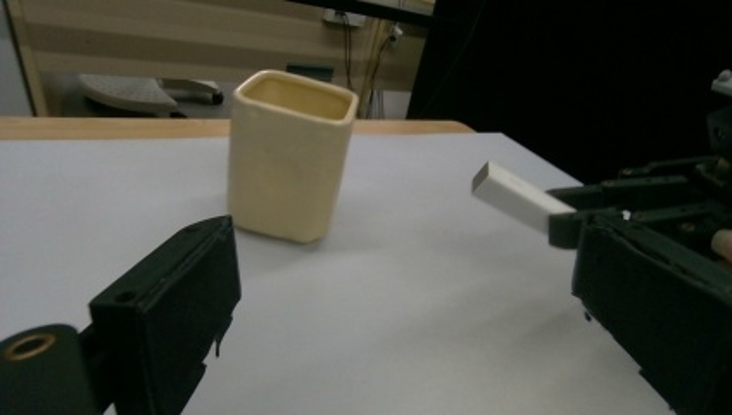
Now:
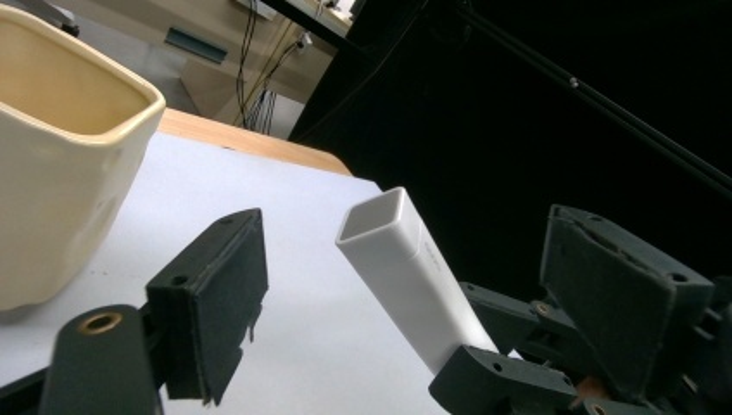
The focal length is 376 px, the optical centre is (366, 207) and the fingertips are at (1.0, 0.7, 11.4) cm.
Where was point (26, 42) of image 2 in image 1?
[277, 87]
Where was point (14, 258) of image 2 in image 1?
[312, 205]
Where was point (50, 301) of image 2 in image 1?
[325, 238]
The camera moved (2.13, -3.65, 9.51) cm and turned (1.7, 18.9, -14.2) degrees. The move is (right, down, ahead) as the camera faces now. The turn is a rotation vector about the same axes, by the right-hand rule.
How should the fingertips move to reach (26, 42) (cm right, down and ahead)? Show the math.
In image 1: (277, 87)
Lens distortion: small
Corrected for the turn = (277, 87) rotated by (-1.7, -18.9, 14.2) degrees = (170, 47)
Parallax in x = 170 − 26 = 144 px
Pixels from centre = 170 − 366 = -196 px
Depth = (focal length × move right − pixels from centre × move ahead) / parallax = (376 × 2.13 − (-196) × 9.51) / 144 = (800.88 − (-1863.96)) / 144 = 2664.84 / 144 = 18.5 cm
Right of the camera = (x − centre x) × depth / focal length = (26 − 366) × 18.5 / 376 = -16.7 cm
Down from the camera = (y − centre y) × depth / focal length = (42 − 207) × 18.5 / 376 = -8.1 cm
From the fingertips = (right, down, depth) − fingertips = (-16.7, -8.1, 18.5) − (1.0, 0.7, 11.4) = (-17.7, -8.8, 7.1) cm
Between the fingers? no
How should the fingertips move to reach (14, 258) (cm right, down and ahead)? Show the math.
In image 1: (312, 205)
Lens distortion: small
Corrected for the turn = (312, 205) rotated by (-1.7, -18.9, 14.2) degrees = (176, 185)
Parallax in x = 176 − 14 = 162 px
Pixels from centre = 176 − 366 = -190 px
Depth = (focal length × move right − pixels from centre × move ahead) / parallax = (376 × 2.13 − (-190) × 9.51) / 162 = (800.88 − (-1806.9)) / 162 = 2607.78 / 162 = 16.1 cm
Right of the camera = (x − centre x) × depth / focal length = (14 − 366) × 16.1 / 376 = -15.1 cm
Down from the camera = (y − centre y) × depth / focal length = (258 − 207) × 16.1 / 376 = 2.2 cm
From the fingertips = (right, down, depth) − fingertips = (-15.1, 2.2, 16.1) − (1.0, 0.7, 11.4) = (-16.1, 1.5, 4.7) cm
Between the fingers? no
